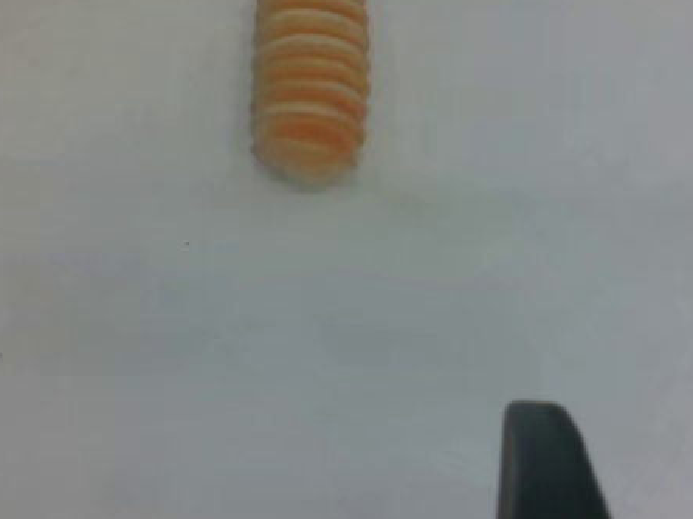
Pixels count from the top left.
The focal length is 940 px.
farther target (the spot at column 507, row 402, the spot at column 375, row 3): spot at column 375, row 3
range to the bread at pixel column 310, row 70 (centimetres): 49
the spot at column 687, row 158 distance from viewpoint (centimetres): 53
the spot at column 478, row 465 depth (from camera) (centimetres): 44
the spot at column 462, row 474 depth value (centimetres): 43
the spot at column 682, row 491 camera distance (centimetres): 44
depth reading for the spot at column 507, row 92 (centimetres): 54
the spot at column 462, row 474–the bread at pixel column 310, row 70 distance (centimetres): 22
